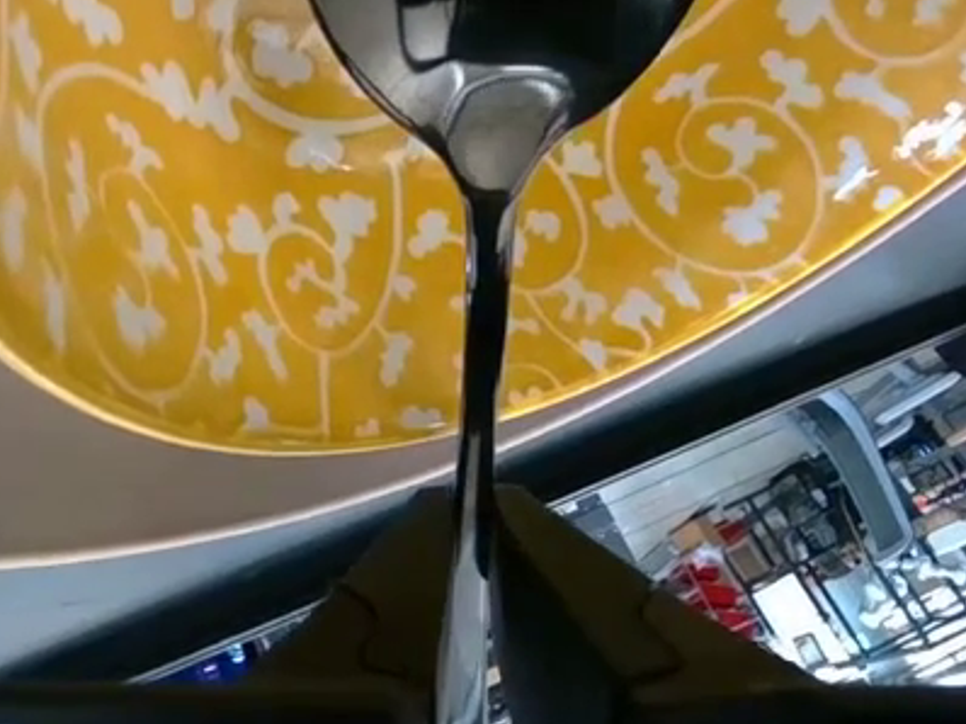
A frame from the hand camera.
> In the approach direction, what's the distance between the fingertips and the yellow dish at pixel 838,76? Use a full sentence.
Along where the gripper points, the separation between its tips and the yellow dish at pixel 838,76 is 5.1 centimetres.
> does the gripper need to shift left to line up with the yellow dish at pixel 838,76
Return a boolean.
false
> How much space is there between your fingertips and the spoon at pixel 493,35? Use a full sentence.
The separation between the fingertips and the spoon at pixel 493,35 measures 6.1 centimetres.
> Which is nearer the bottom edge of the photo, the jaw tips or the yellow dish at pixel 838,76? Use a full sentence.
The jaw tips are nearer the bottom of the photo than the yellow dish at pixel 838,76.
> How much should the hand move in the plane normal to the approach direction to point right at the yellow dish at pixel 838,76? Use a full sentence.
The in-plane displacement from the gripper axis to the yellow dish at pixel 838,76 amounts to 6.8 centimetres right and 5.8 centimetres up.
